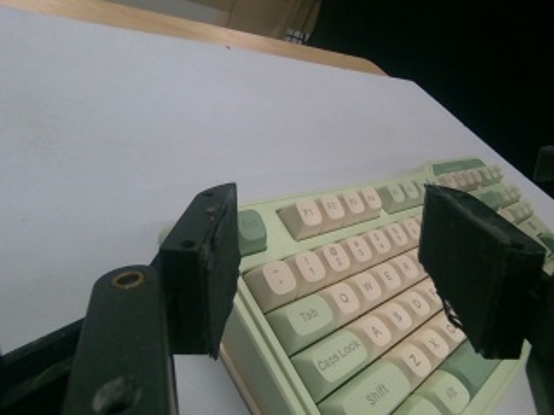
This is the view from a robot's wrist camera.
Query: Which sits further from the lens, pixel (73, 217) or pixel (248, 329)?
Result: Pixel (73, 217)
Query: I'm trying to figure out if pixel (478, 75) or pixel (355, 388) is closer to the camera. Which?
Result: Pixel (355, 388)
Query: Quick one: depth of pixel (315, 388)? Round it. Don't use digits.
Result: Fourteen centimetres
